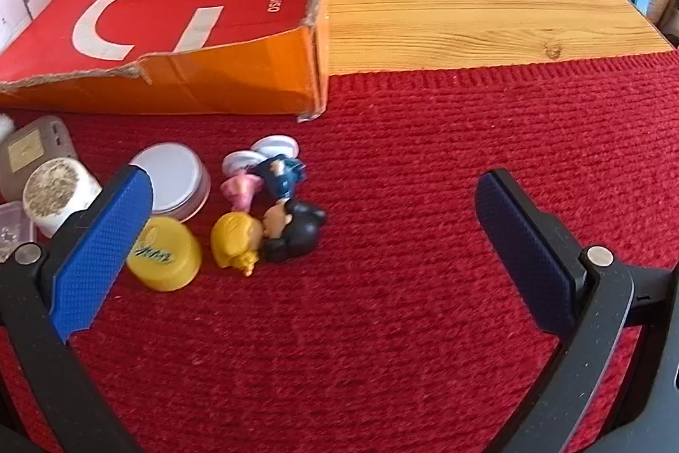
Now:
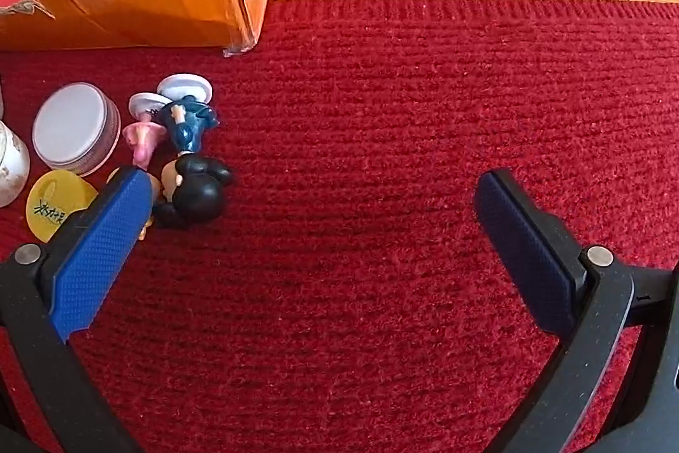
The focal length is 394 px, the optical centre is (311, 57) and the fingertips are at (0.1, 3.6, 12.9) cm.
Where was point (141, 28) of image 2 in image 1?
[227, 98]
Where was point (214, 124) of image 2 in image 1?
[303, 176]
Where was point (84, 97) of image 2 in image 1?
[176, 155]
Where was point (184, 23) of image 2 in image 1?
[271, 93]
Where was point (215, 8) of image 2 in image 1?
[298, 82]
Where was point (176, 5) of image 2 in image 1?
[267, 78]
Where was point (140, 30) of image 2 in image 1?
[226, 99]
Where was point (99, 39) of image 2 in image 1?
[180, 106]
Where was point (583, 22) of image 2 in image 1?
[580, 78]
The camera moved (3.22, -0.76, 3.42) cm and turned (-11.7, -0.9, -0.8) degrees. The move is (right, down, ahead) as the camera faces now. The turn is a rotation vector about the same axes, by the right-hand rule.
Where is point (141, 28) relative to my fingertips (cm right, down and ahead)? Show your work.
Match in image 1: (227, 98)
Lens distortion: too large to triangulate
Depth by eye ≈ 14.8 cm
Right of the camera ≈ -6.9 cm
Down from the camera ≈ -1.2 cm
Offset = (right, down, depth) − fingertips = (-6.9, -1.2, 14.8) − (0.1, 3.6, 12.9) = (-7.0, -4.8, 1.9) cm
Between the fingers? no
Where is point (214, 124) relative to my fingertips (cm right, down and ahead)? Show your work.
Match in image 1: (303, 176)
Lens distortion: small
Corrected for the turn = (303, 176) rotated by (11.7, 0.9, 0.8) degrees = (308, 92)
Disparity in x = 308 − 214 = 94 px
Pixels from centre = 308 − 311 = -3 px
Depth = (focal length × move right − pixels from centre × move ahead) ÷ disparity = (394 × 3.22 − (-3) × 3.42) ÷ 94 = (1268.68 − (-10.26)) ÷ 94 = 1278.94 ÷ 94 = 13.6 cm
Right of the camera ≈ -3.5 cm
Down from the camera ≈ 2.4 cm
Offset = (right, down, depth) − fingertips = (-3.5, 2.4, 13.6) − (0.1, 3.6, 12.9) = (-3.6, -1.2, 0.7) cm
Between the fingers? maybe
